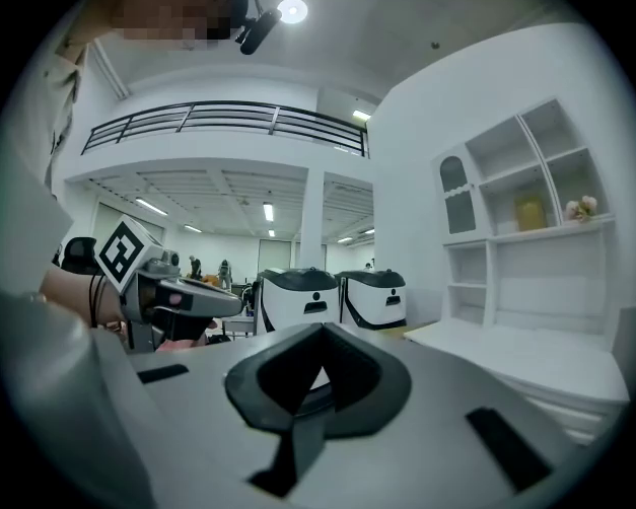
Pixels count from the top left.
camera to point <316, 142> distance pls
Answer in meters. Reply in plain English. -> I'd say 2.04 m.
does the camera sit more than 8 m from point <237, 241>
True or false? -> False.
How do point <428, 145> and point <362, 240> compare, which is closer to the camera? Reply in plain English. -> That's point <428, 145>.
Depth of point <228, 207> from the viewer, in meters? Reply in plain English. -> The depth is 3.28 m.
